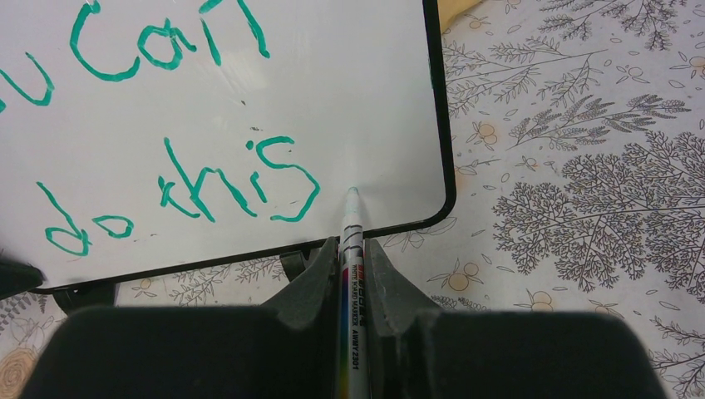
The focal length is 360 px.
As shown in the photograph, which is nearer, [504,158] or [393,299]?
[393,299]

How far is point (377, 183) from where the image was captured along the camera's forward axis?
194 millimetres

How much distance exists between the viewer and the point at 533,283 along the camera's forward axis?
207mm

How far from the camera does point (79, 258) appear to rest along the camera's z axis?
0.229m

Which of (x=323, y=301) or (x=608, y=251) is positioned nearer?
(x=323, y=301)

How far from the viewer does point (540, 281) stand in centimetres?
20.7

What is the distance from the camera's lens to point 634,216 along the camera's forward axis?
0.208 meters

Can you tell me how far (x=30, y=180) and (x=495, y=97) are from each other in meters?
0.293

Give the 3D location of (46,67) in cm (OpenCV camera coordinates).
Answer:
(-14.0, -6.2, 16.1)

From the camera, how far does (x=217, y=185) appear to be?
0.641 ft

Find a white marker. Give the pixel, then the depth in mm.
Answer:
[351,241], 143 mm

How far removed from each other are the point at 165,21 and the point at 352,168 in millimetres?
105

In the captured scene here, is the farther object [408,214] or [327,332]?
[408,214]

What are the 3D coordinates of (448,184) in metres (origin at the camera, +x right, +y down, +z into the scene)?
(0.050, -0.010, 0.195)

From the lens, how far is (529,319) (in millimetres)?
33

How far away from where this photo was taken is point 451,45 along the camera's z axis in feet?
0.921

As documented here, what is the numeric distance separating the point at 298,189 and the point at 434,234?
92 millimetres

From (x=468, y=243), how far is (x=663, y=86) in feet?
0.545

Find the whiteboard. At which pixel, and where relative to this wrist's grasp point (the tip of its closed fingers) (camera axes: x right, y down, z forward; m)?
(349, 100), offset (-0.002, -0.066, 0.018)
